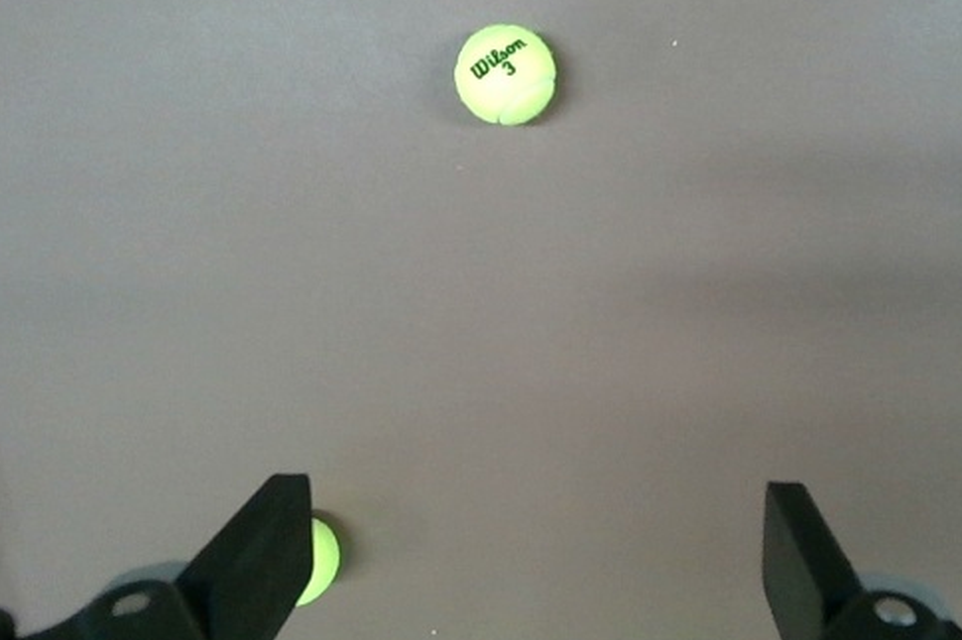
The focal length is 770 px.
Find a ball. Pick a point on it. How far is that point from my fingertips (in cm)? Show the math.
Where the fingertips would meet: pixel (539, 524), depth ≈ 16.4 cm
Ball: pixel (504, 76), depth ≈ 51.0 cm
Forward = object depth - fingertip depth = 51.0 - 16.4 = 34.6 cm
Right of the fingertips ≈ -4.4 cm
Down from the fingertips ≈ -16.7 cm
Total distance = √(forward² + right² + down²) = √(34.6² + (-4.4)² + (-16.7)²) = 38.7 cm
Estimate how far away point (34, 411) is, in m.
0.630
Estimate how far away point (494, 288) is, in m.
0.602
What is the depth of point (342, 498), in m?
0.640
